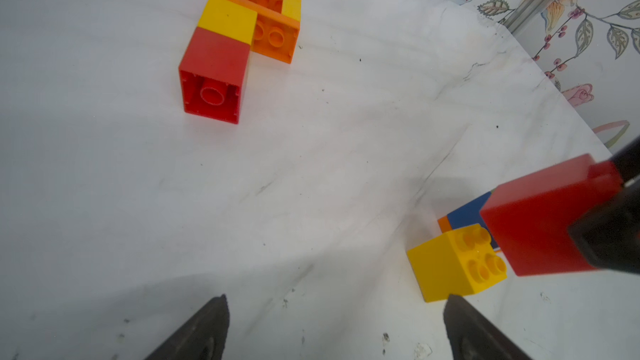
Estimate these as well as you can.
If I poke the right side of the red lego brick at <531, 208>, as seen in the image, does it move closer to the yellow brick at <226, 18>?
yes

Which direction, right or left from the camera's perspective, does the red lego brick at <531, 208> travel if someone pushes it directly toward the yellow brick at <226, 18>?
left

